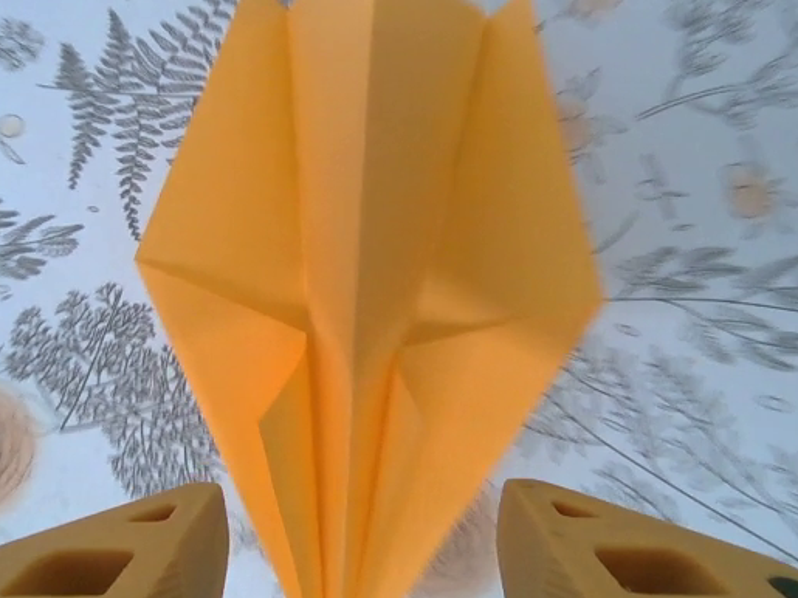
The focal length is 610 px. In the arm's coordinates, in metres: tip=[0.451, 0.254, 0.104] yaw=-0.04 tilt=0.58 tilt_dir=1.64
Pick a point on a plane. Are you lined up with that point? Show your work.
Plane: pixel (364, 276)
Spot straight below the gripper: (381, 448)
Error right in the picture ≈ -0.003 m
Error up in the picture ≈ 0.045 m
Picture right, in the arm's axes = (cos(yaw), sin(yaw)) = (cos(-0.04), sin(-0.04)) = (0.999, -0.040)
Picture up, in the arm's axes = (-sin(yaw), cos(yaw)) = (0.040, 0.999)
Move = error right × picture right + error up × picture up = -0.003 × (0.999, -0.040) + 0.045 × (0.040, 0.999) = (-0.001, 0.045) m
New position = tip + move = (0.451, 0.254) + (-0.001, 0.045) = (0.450, 0.299) m
Length of the move = √((-0.001)² + 0.045²) = 0.045 m
Lined up (within 0.02 m)? 0.045 ≥ 0.02, so no
